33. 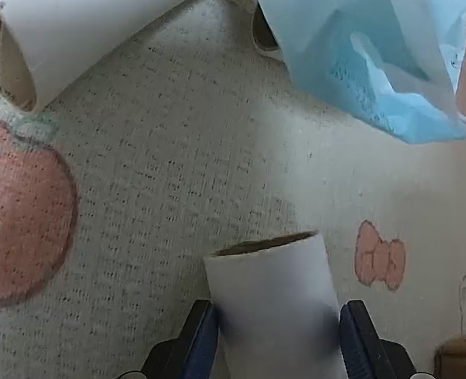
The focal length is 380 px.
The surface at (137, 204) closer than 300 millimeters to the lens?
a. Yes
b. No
a.
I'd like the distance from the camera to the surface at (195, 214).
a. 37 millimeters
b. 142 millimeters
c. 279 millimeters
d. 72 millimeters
b.
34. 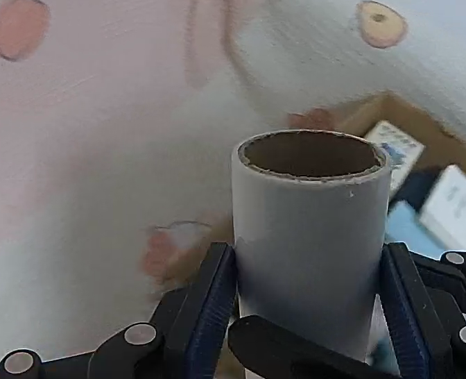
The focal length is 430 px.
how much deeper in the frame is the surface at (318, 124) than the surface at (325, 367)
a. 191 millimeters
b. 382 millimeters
b.
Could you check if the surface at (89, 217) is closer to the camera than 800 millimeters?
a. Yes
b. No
a.
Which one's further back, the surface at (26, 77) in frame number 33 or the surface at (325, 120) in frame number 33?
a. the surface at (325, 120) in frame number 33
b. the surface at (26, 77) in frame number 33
a.
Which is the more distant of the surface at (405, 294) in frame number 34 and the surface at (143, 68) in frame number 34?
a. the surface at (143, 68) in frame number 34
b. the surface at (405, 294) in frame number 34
a.
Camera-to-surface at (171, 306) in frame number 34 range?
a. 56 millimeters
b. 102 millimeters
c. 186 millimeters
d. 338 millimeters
b.
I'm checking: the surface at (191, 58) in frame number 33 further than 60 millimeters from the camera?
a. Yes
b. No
a.
